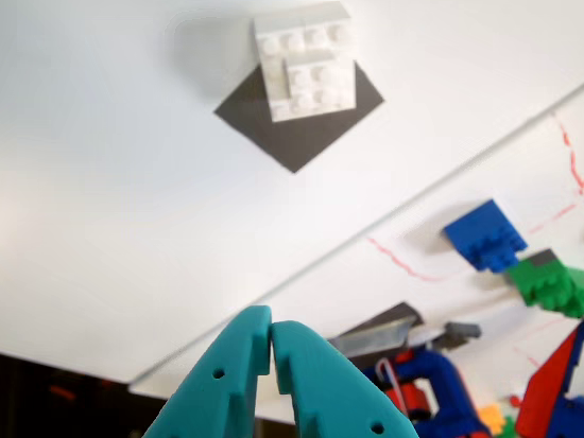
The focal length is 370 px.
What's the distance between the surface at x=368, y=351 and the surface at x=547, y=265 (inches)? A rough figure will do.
Around 5 inches.
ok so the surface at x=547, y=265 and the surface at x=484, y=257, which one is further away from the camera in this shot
The surface at x=547, y=265.
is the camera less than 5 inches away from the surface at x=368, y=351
No.
